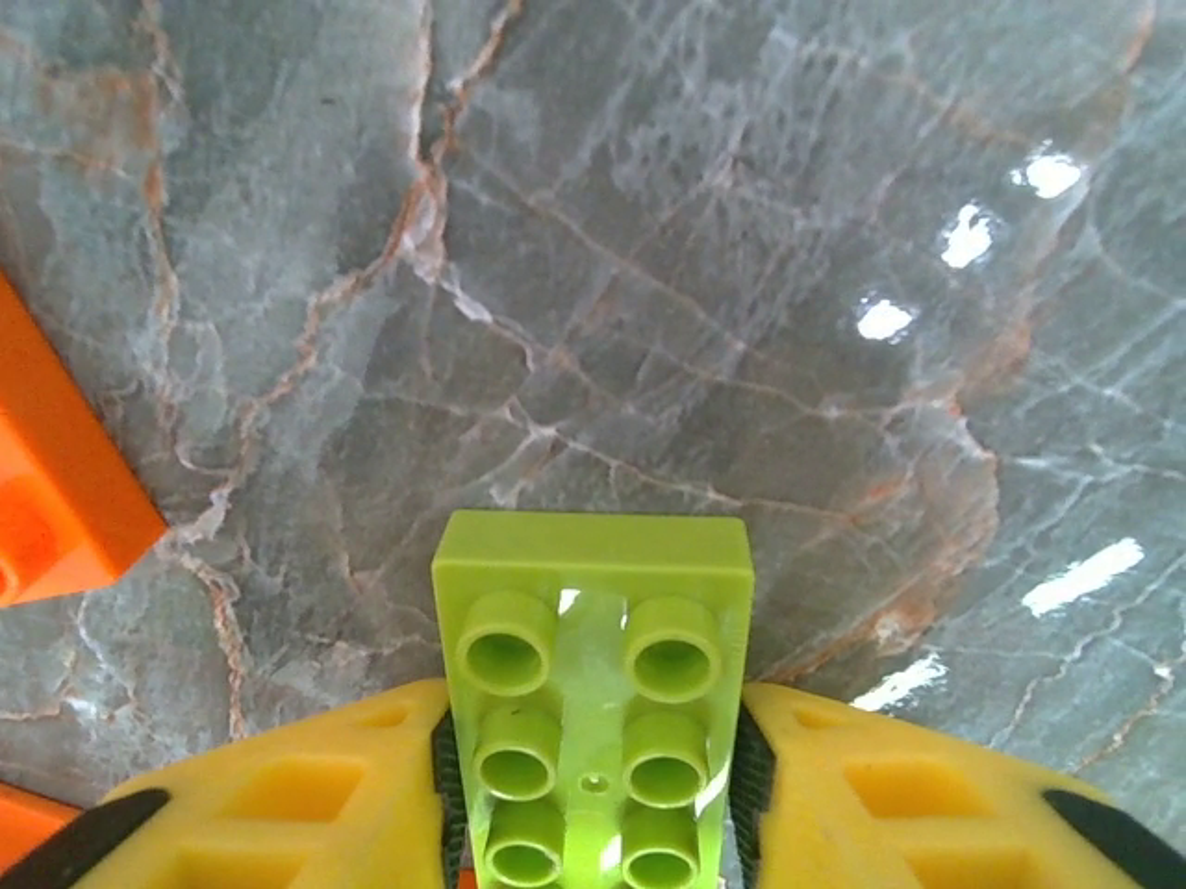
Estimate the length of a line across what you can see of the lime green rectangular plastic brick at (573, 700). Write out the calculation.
Physical size ~ 3.1 cm
Edges: (451, 700), (738, 700)
Size in pixels = 738 - 451 = 287 px
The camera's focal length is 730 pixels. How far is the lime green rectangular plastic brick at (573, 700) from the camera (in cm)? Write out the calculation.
Distance = focal length * physical size / size in pixels = 730 * 3.1 / 287 = 7.9 cm
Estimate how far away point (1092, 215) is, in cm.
6.0
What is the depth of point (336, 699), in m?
0.09
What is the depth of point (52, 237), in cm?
6.7
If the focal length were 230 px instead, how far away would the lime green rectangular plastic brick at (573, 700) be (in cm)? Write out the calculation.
Distance = focal length * physical size / size in pixels = 230 * 3.1 / 287 = 2.5 cm
